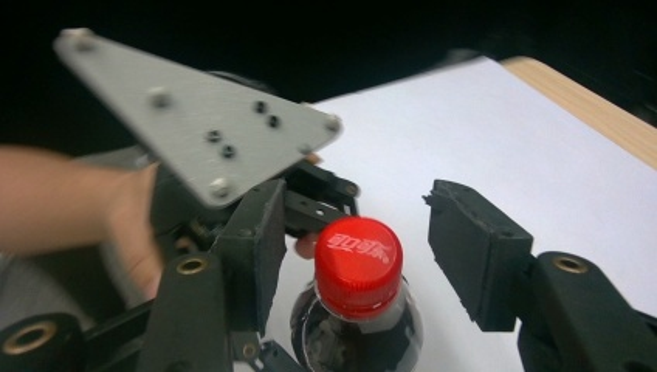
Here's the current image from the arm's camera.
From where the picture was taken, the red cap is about 9.0 cm away.
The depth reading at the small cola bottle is 10.1 cm.
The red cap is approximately 2.2 cm in width.
